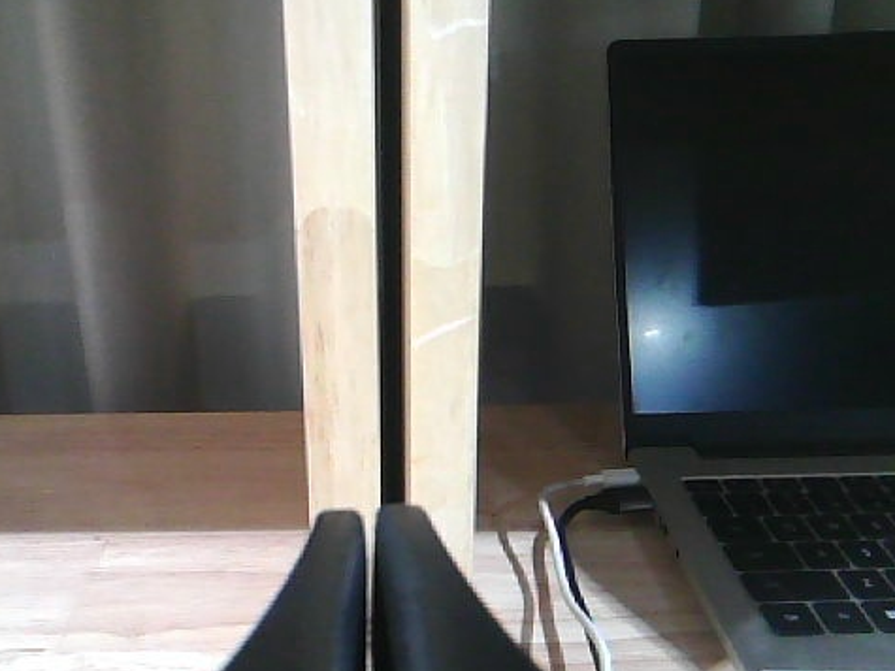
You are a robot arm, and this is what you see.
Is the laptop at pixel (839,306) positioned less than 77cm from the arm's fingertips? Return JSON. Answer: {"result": true}
